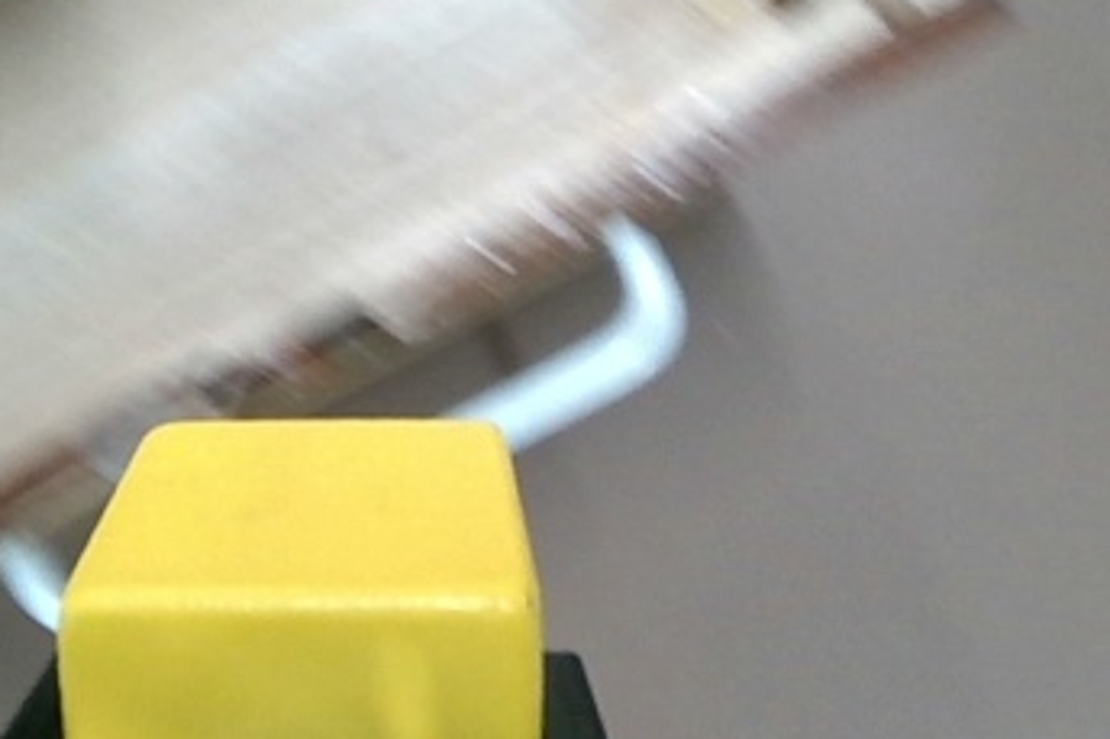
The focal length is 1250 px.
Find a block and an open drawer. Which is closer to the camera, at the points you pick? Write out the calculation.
Block: at (301, 701), depth ≈ 12.9 cm
Open drawer: at (175, 233), depth ≈ 31.7 cm
Depths: 12.9 < 31.7
Closer to the camera: block
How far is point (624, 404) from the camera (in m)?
0.44
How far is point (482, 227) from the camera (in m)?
0.26
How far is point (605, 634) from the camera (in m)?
0.43
